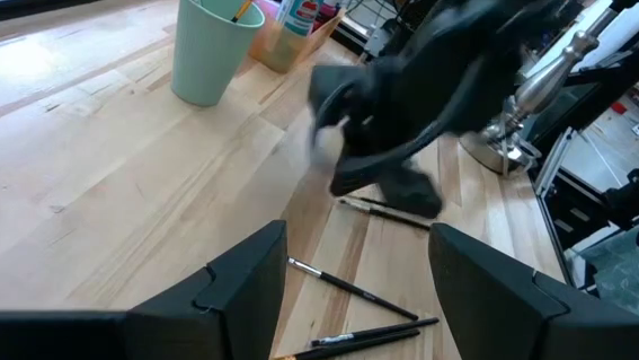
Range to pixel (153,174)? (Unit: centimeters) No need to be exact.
31 cm

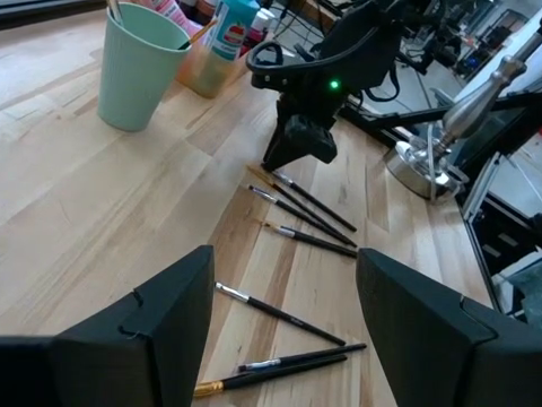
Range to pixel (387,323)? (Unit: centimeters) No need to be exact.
9 cm

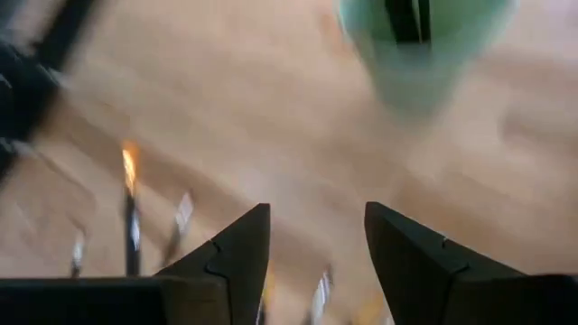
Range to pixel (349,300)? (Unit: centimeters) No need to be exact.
23 cm

